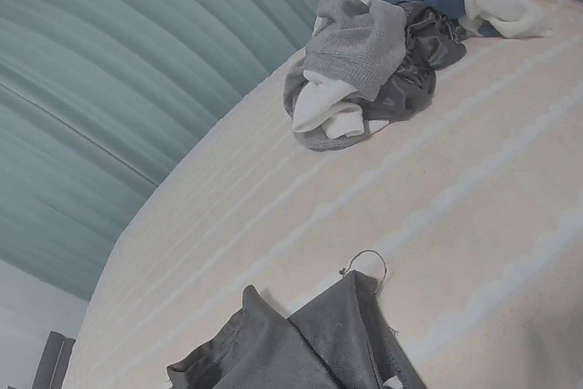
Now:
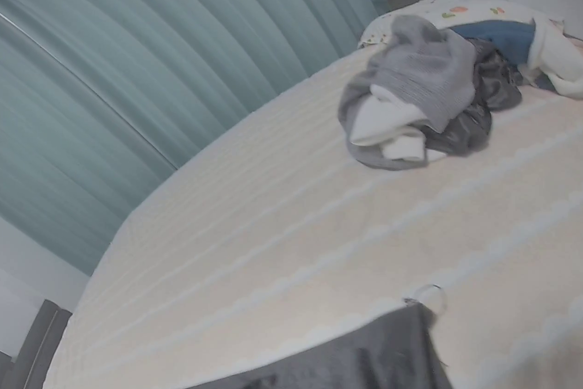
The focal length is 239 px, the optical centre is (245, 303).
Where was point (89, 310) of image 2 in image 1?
[90, 333]
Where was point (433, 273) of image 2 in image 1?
[377, 239]
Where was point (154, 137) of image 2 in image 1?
[133, 159]
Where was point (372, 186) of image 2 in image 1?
[319, 169]
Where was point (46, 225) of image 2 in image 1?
[43, 258]
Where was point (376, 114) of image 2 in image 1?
[310, 98]
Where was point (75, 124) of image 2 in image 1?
[56, 158]
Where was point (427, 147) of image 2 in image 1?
[367, 118]
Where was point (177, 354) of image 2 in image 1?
[160, 359]
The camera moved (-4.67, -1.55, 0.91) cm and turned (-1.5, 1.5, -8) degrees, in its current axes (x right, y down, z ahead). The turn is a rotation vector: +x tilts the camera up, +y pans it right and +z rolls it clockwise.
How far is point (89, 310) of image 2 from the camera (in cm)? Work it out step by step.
Same point in image 1: (90, 333)
Lens distortion: too large to triangulate
Estimated depth ≈ 76.9 cm
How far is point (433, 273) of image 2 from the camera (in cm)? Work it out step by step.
Same point in image 1: (377, 239)
Lens distortion: too large to triangulate
Estimated depth ≈ 16.1 cm
